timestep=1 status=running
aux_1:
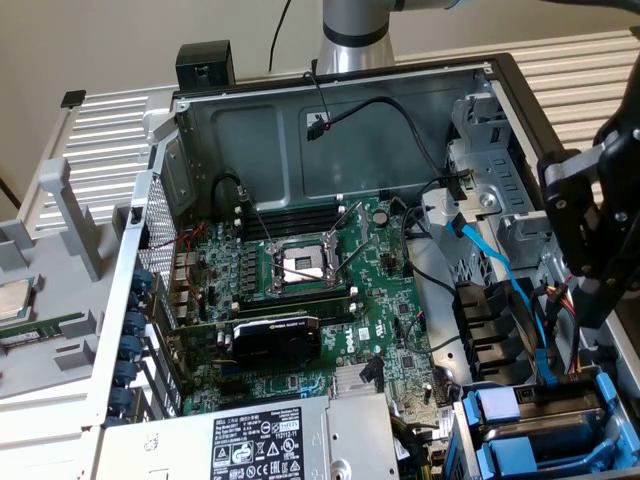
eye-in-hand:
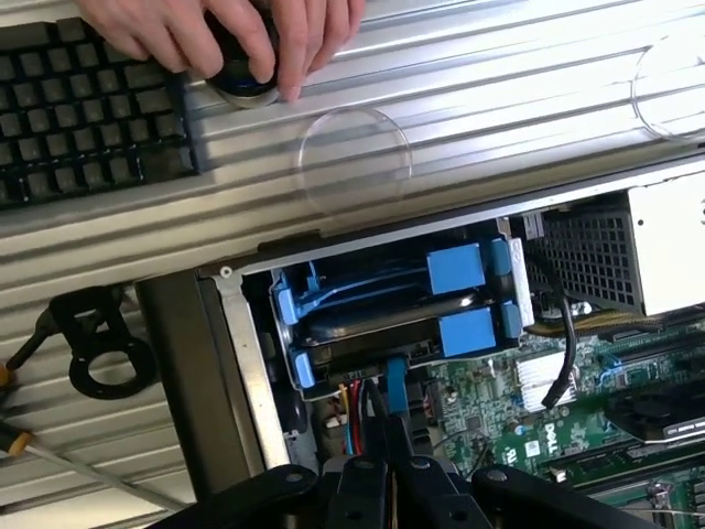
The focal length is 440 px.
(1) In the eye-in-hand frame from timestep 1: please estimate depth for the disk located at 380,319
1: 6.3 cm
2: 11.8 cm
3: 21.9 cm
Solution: 3
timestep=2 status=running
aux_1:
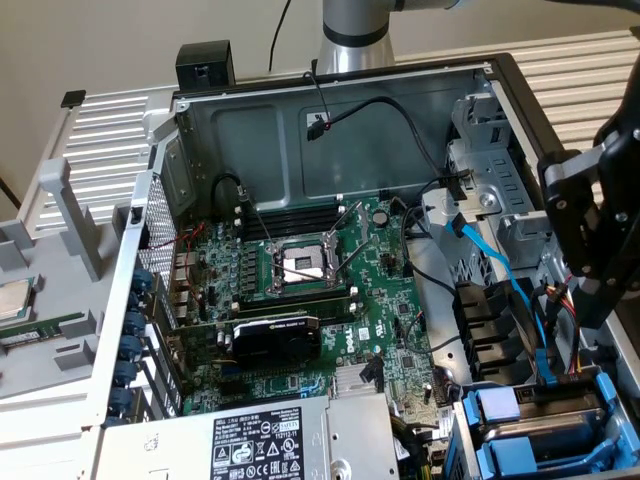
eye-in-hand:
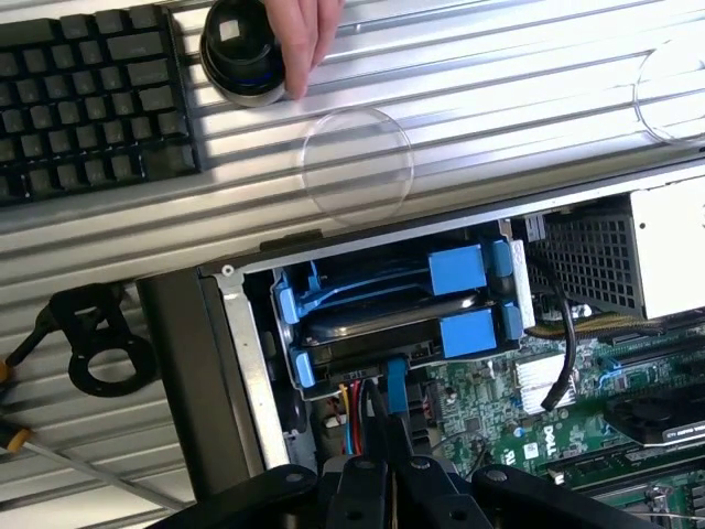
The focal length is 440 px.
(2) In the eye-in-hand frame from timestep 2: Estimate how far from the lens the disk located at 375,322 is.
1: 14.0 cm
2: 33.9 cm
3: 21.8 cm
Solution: 3
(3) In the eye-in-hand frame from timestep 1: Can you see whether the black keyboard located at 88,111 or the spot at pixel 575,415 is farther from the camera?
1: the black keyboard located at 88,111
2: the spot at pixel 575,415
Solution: 2
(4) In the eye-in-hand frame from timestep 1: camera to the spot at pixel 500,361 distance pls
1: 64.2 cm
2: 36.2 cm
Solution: 2
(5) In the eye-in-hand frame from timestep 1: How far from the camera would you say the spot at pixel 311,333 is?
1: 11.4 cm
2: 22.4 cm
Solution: 2
